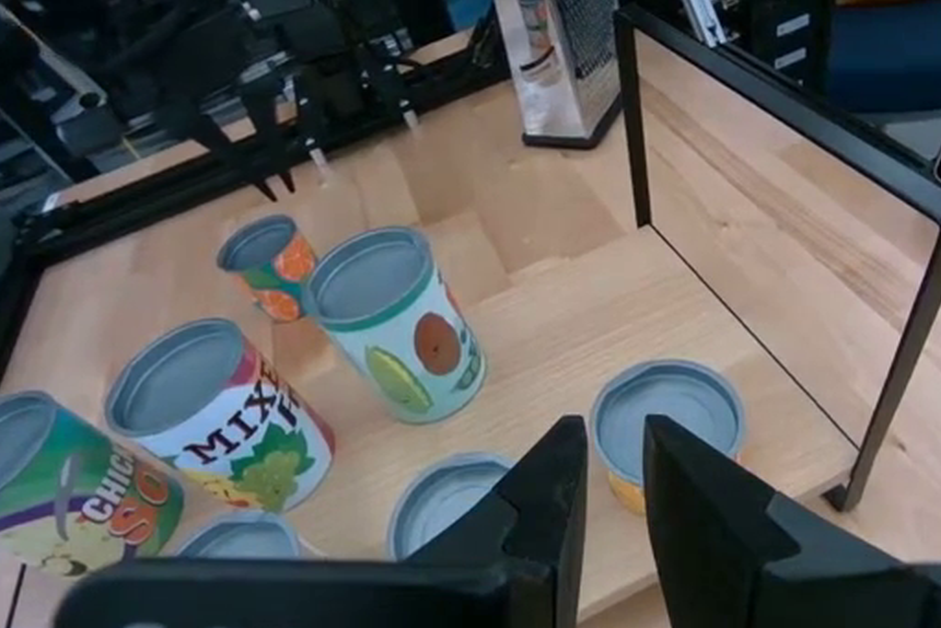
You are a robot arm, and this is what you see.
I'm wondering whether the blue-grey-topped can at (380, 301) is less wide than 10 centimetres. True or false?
True.
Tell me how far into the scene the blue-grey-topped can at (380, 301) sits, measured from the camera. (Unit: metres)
0.276 metres.
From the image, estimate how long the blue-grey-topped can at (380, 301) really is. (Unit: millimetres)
103 millimetres.
